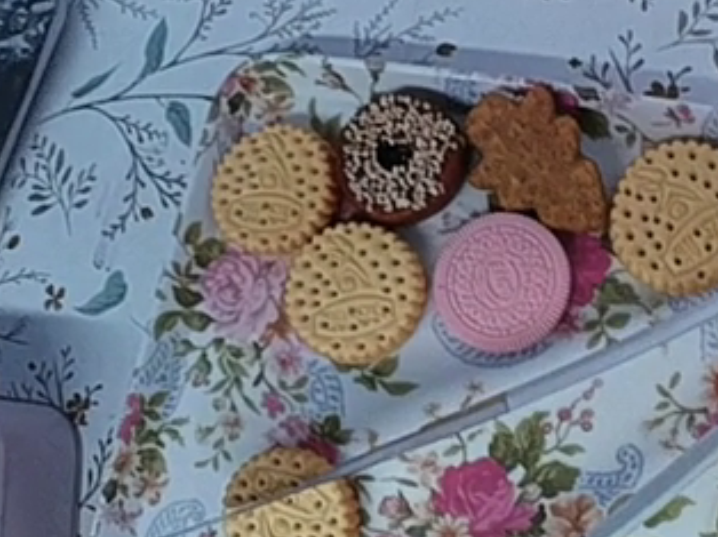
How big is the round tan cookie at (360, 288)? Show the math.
Physical span ≈ 4.6 cm
Edges: (306, 343), (405, 244)
Apparent span = √((405 − 306)² + (343 − 244)²) = 140 px
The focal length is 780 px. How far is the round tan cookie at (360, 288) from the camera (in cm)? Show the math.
Distance from the camera = focal length × physical span / apparent span = 780 × 4.6 / 140 = 25.6 cm
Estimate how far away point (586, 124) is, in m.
0.23
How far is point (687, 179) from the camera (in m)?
0.21
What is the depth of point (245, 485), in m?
0.25
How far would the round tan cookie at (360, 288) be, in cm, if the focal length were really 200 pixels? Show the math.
Distance from the camera = focal length × physical span / apparent span = 200 × 4.6 / 140 = 6.6 cm
